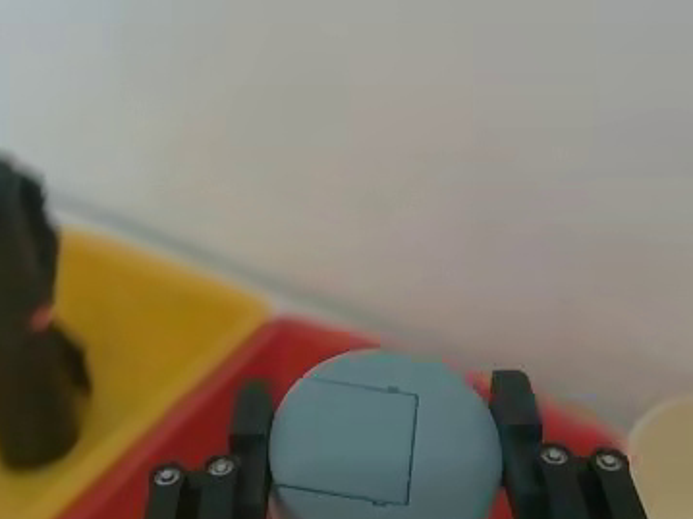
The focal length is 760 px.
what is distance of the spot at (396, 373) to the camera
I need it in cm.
around 14.8cm

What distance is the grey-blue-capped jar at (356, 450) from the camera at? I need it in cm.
around 13.5cm

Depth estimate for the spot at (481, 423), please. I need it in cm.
around 14.2cm

